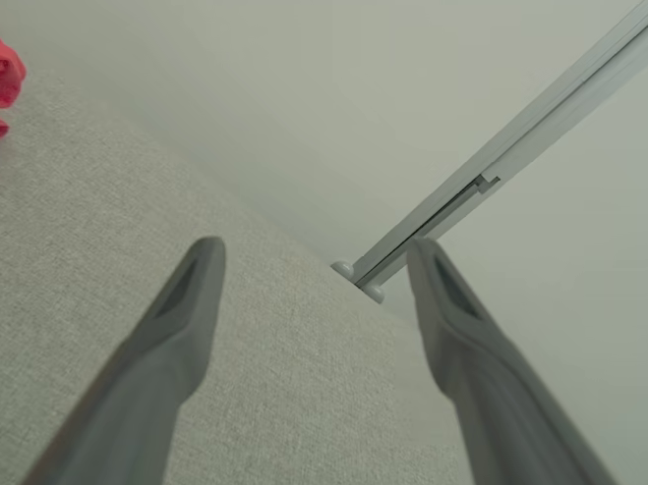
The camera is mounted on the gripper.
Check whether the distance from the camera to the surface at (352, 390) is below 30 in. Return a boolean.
true
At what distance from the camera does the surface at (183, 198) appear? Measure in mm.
Measured from the camera, the surface at (183, 198) is 381 mm away.
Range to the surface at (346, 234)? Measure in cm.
In camera coordinates, the surface at (346, 234) has a depth of 76.6 cm.
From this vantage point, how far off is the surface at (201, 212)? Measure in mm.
The surface at (201, 212) is at a depth of 381 mm.
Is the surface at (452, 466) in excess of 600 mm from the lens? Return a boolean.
false
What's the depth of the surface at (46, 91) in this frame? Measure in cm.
The surface at (46, 91) appears at a camera distance of 35.6 cm.
